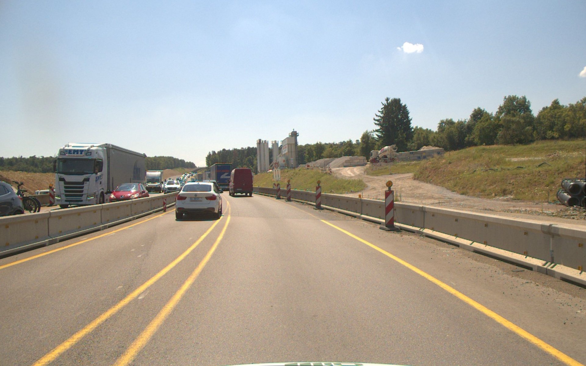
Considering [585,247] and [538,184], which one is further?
[538,184]

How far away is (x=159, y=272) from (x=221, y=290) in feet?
6.50

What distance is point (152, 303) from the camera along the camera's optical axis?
6.26 metres

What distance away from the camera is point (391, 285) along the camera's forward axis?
7.26 m

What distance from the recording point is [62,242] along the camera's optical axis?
42.5 ft

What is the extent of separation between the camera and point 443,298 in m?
6.42

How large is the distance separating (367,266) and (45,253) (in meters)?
7.23

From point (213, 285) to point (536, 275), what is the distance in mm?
5114

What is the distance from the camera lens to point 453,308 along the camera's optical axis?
232 inches

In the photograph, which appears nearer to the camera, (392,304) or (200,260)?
(392,304)

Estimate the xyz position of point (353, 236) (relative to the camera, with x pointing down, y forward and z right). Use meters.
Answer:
(1.50, 13.70, 1.54)

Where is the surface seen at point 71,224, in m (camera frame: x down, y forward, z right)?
(1.21, 13.91, -6.39)

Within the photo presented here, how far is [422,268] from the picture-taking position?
8623 millimetres

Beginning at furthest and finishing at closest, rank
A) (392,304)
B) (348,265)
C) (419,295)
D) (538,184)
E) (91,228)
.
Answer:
(538,184) → (91,228) → (348,265) → (419,295) → (392,304)

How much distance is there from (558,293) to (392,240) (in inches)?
240

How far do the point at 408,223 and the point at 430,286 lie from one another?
8.22 m

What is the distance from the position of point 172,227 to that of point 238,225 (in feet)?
7.57

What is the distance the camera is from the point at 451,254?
10210 mm

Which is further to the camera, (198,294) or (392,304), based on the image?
(198,294)

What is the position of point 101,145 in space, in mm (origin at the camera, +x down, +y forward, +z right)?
(-2242, 33567, -13386)

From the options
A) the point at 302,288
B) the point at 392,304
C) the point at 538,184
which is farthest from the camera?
the point at 538,184

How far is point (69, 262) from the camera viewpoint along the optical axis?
31.9 ft

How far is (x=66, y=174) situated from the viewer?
30.8m
